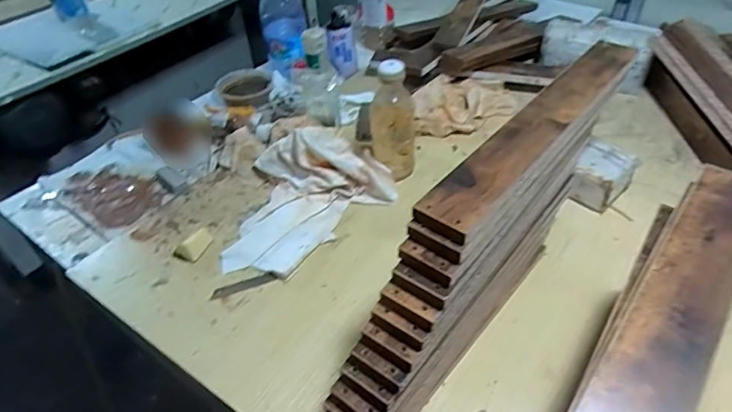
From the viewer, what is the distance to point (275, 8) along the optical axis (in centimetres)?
106.4

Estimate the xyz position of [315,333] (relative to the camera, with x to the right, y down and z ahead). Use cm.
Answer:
(-6.6, 16.7, 63.7)

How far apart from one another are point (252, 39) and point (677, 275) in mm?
1844

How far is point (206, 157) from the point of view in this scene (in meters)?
0.92

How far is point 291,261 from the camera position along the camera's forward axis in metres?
0.72

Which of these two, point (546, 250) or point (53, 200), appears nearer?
point (546, 250)

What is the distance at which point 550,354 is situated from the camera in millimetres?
592

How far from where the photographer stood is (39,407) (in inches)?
63.19

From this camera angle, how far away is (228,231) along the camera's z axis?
0.77 metres

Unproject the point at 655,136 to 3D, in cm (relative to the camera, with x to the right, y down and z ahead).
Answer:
(55.2, -13.3, 92.3)

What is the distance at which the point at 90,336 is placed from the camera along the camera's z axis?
1571 millimetres

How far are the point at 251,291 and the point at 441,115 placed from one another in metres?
0.49

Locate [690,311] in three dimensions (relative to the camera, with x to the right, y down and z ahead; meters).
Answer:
(0.244, 0.079, 0.363)

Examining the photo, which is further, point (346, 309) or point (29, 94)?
point (29, 94)

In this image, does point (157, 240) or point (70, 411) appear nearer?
point (157, 240)

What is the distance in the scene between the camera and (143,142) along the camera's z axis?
937 mm

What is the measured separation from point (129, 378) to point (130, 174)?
3.021 feet

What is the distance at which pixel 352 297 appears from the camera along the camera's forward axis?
26.59 inches

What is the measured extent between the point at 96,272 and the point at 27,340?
4.011 ft

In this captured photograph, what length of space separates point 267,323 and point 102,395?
1.23 meters

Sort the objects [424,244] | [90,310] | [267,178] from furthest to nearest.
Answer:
[90,310] > [267,178] > [424,244]

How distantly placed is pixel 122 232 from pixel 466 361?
57.2cm

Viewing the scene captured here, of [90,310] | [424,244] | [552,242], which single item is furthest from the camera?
[90,310]
